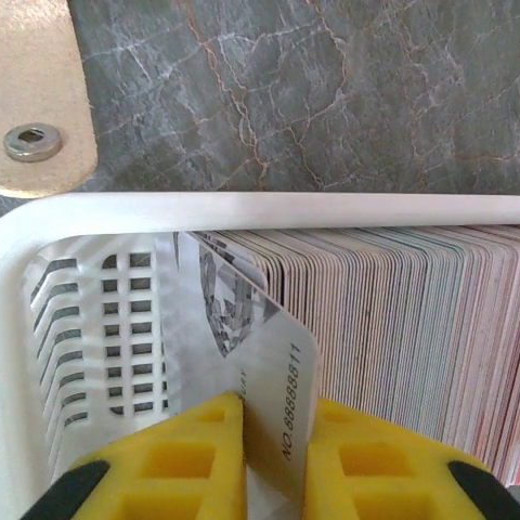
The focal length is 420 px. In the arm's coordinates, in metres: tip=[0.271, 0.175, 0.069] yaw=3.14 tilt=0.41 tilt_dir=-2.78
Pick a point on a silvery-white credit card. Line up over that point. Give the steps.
Silvery-white credit card: pixel (273, 358)
Spot straight below the gripper: (215, 314)
Gap right in the picture ~ -0.005 m (as if seen from straight overhead; perspective puts the point's pixel right of the landing spot)
Gap up in the picture ~ 0.022 m (as if seen from straight overhead; perspective puts the point's pixel below the landing spot)
Picture right, in the arm's axes = (cos(yaw), sin(yaw)) = (cos(3.14), sin(3.14)) = (-1.000, 0.002)
Picture up, in the arm's axes = (-sin(yaw), cos(yaw)) = (-0.002, -1.000)
Move = gap right * picture right + gap up * picture up = -0.005 * (-1.000, 0.002) + 0.022 * (-0.002, -1.000) = (0.005, -0.022) m
Target = tip + move = (0.271, 0.175) + (0.005, -0.022) = (0.276, 0.153) m
Length of the move = sqrt(0.005**2 + (-0.022)**2) = 0.023 m
Lined up before the move (within 0.02 m)? 0.023 >= 0.02, so no
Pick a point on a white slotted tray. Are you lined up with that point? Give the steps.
White slotted tray: pixel (251, 206)
Spot straight below the gripper: (215, 314)
Gap right in the picture ~ 0.000 m
Gap up in the picture ~ 0.044 m
Picture right, in the arm's axes = (cos(yaw), sin(yaw)) = (cos(3.14), sin(3.14)) = (-1.000, 0.002)
Picture up, in the arm's axes = (-sin(yaw), cos(yaw)) = (-0.002, -1.000)
Move = gap right * picture right + gap up * picture up = 0.000 * (-1.000, 0.002) + 0.044 * (-0.002, -1.000) = (0.000, -0.044) m
Target = tip + move = (0.271, 0.175) + (0.000, -0.044) = (0.271, 0.131) m
Length of the move = sqrt(0.000**2 + (-0.044)**2) = 0.044 m
Lined up (within 0.02 m)? 0.044 >= 0.02, so no
